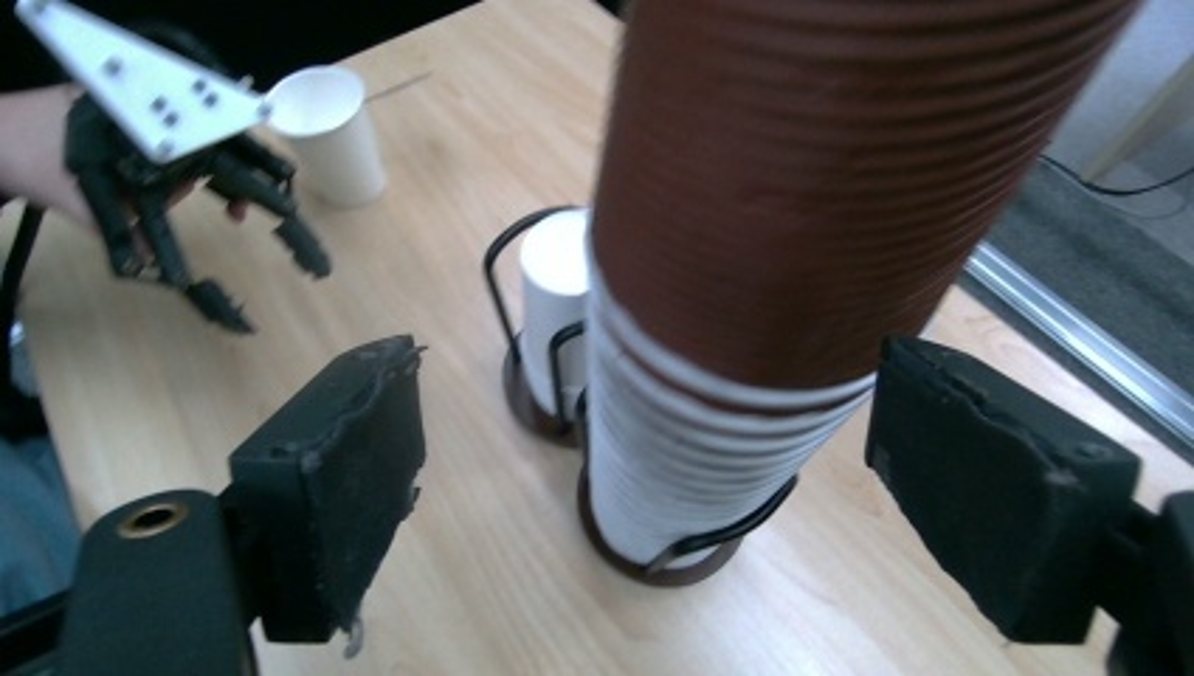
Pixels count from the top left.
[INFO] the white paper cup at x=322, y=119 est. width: 2.5in
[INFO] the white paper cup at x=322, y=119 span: 4.2in
